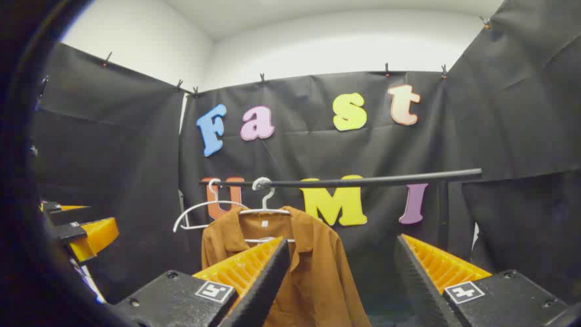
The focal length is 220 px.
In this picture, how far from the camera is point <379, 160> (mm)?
Looks like 1055 mm.

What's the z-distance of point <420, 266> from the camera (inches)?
I'd estimate 3.5 in.

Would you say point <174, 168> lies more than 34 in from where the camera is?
yes

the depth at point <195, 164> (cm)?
I'd estimate 132.1 cm.

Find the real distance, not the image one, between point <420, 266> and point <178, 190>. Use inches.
About 55.0 in.

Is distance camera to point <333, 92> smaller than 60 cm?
no

